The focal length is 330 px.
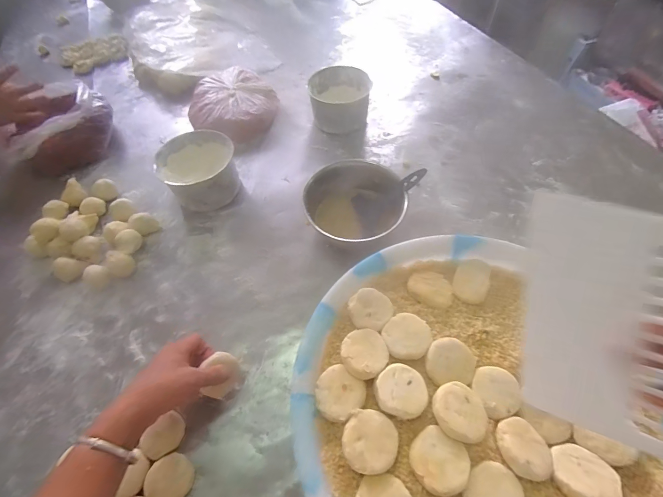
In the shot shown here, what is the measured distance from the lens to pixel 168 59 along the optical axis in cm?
90.6

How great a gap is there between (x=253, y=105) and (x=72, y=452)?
0.703 metres

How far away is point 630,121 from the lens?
1.426 m

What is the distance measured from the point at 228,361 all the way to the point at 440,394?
28.3cm

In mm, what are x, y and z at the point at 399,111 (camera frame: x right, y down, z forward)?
(170, -342, 819)

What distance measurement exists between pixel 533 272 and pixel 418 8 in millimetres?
1244

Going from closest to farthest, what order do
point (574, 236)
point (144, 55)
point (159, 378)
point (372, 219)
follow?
point (574, 236)
point (159, 378)
point (372, 219)
point (144, 55)

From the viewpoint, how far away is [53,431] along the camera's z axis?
0.472m

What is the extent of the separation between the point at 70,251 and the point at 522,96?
105.8cm

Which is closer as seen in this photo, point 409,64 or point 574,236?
point 574,236

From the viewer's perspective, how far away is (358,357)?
1.250ft

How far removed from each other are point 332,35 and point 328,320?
1.009 meters

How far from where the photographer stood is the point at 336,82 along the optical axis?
0.791m

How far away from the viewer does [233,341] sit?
20.90 inches

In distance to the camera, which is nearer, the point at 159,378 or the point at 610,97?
the point at 159,378

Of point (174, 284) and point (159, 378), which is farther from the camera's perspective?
point (174, 284)

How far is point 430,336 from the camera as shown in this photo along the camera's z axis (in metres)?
0.403

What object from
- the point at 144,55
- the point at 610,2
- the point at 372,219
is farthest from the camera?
the point at 610,2

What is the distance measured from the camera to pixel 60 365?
1.709 ft

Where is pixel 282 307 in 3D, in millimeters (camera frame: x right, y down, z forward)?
(-84, 101, 565)

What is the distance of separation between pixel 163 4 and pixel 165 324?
1.076m

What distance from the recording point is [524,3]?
5.805ft

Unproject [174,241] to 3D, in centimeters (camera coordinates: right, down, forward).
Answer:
(-30.3, -1.4, 63.3)
